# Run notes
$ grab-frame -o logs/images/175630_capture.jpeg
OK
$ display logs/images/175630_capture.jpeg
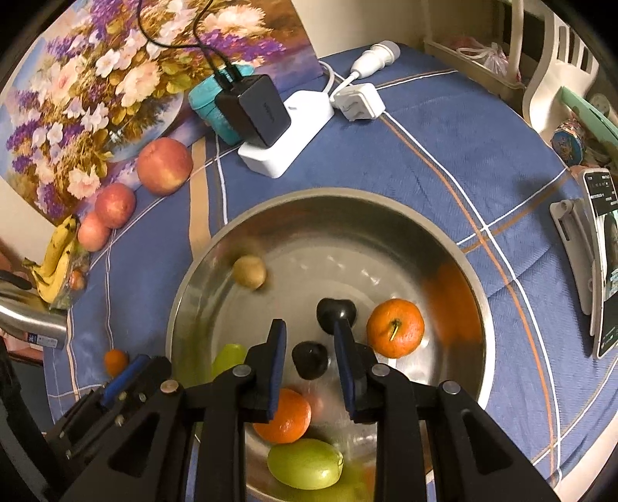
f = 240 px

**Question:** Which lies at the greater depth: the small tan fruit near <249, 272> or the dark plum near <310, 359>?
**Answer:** The small tan fruit

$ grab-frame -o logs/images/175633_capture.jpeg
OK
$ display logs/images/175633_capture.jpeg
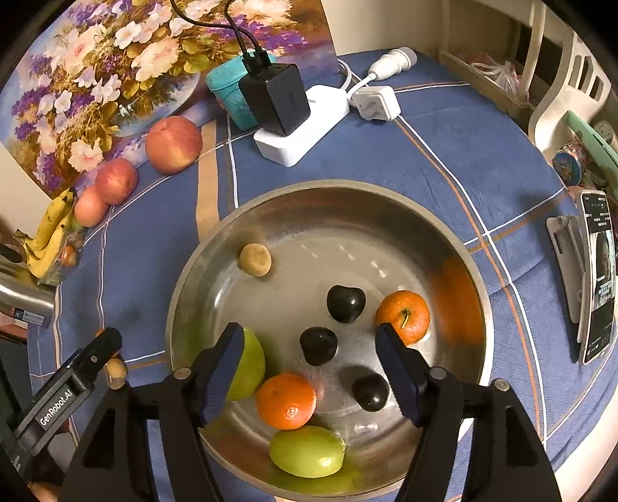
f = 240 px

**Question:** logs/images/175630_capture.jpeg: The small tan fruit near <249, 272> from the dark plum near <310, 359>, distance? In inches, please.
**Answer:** 3.1 inches

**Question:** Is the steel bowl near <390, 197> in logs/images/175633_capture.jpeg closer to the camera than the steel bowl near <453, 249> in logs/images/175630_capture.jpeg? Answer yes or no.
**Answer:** No

